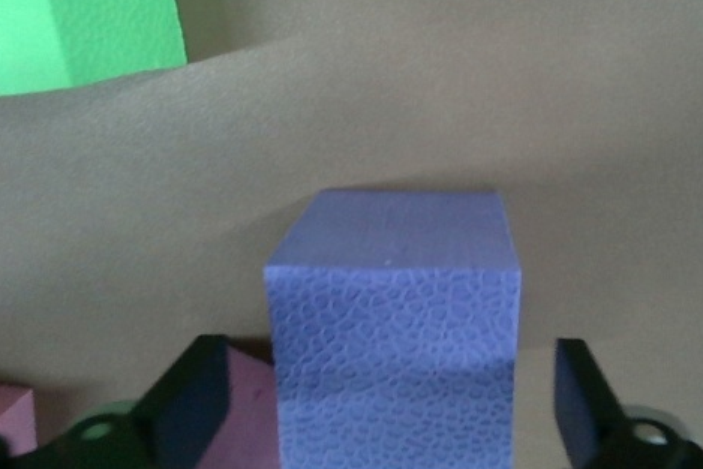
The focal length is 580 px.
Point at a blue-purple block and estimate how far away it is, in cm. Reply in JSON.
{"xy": [394, 285], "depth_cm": 13.4}
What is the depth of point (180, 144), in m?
0.19
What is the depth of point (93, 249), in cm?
20.3
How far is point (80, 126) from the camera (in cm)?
19.2
